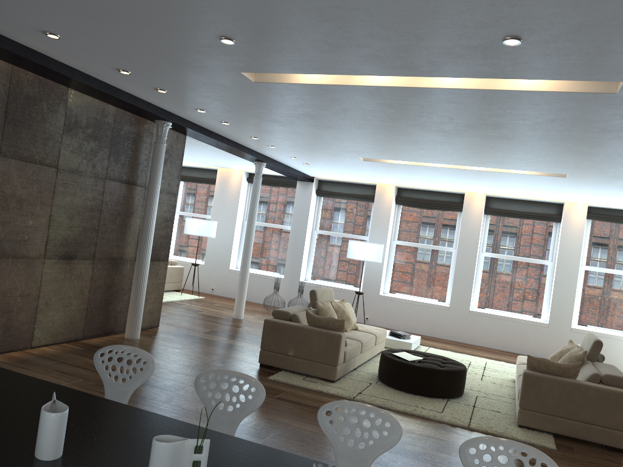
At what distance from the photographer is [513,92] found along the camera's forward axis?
4265 millimetres

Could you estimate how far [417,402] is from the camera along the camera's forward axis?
5887mm

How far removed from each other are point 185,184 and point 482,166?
26.9ft

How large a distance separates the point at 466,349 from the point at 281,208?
524cm

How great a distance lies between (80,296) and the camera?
21.3 feet

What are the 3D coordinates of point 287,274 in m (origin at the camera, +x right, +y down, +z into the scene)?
(-0.54, 0.92, 12.12)

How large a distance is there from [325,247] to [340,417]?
7.28 metres

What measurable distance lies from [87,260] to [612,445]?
601cm

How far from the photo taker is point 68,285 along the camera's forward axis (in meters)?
6.30

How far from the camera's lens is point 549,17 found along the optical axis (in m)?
2.94

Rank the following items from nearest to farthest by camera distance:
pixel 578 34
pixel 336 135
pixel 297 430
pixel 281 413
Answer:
pixel 578 34, pixel 297 430, pixel 281 413, pixel 336 135

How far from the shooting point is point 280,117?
6.38 metres

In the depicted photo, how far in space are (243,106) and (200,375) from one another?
150 inches

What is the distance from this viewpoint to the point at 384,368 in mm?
6494

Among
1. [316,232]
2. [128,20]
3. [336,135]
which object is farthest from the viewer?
[316,232]

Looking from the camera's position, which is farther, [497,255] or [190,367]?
[497,255]

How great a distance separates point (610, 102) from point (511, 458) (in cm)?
305

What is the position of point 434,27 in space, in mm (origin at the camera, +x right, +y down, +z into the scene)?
(742, -1250, 3265)

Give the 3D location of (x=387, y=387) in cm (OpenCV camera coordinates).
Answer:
(89, 182, 635)

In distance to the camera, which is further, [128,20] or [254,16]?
[128,20]

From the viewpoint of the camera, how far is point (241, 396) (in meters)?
5.30

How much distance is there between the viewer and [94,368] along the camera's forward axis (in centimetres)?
554

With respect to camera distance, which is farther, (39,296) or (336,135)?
(336,135)
